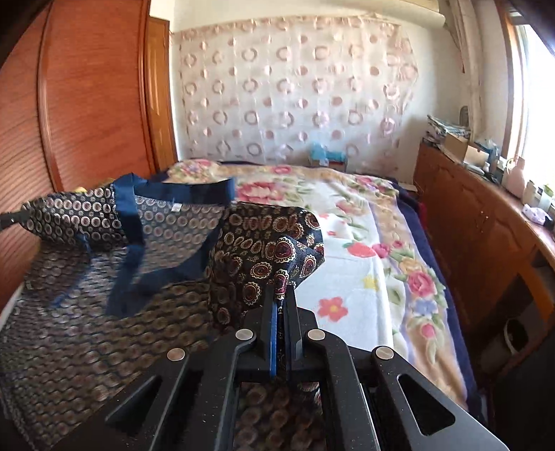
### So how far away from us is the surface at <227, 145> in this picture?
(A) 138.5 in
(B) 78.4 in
B

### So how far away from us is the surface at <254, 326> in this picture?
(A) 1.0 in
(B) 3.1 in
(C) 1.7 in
B

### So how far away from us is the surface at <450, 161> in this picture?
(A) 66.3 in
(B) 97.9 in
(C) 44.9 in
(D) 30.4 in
C

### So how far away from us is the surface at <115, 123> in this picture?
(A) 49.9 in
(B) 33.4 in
B

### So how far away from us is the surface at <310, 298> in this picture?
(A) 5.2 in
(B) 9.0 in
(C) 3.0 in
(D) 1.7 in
B

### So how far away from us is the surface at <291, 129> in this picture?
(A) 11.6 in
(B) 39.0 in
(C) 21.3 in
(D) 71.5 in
D

